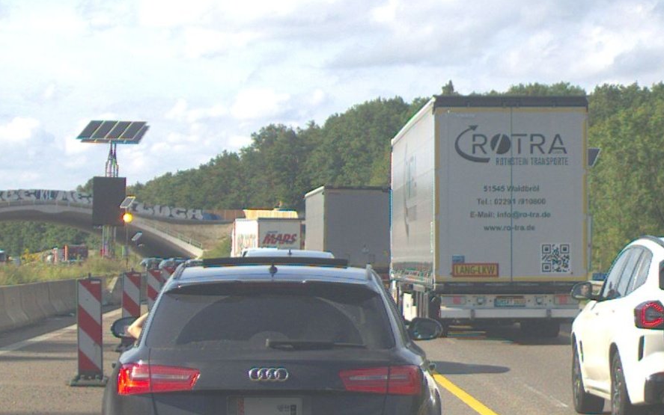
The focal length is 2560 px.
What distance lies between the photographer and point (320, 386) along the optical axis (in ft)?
42.8

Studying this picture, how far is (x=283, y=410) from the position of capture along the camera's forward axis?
12885 millimetres

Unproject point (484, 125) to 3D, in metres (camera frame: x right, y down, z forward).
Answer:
(2.51, -1.33, 42.17)

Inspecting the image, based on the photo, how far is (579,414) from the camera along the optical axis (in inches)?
959

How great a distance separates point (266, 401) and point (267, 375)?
0.14 meters

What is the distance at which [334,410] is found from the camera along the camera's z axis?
12957 millimetres

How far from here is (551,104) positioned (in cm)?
4196

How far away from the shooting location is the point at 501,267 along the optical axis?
42.1m

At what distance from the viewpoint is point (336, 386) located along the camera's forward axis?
514 inches

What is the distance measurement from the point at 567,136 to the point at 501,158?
3.70 ft

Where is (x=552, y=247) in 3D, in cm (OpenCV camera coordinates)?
(362, 66, 4212)

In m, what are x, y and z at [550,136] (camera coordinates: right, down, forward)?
(3.60, -1.16, 42.22)

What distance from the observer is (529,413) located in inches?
961

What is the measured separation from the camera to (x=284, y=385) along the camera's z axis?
13.0m
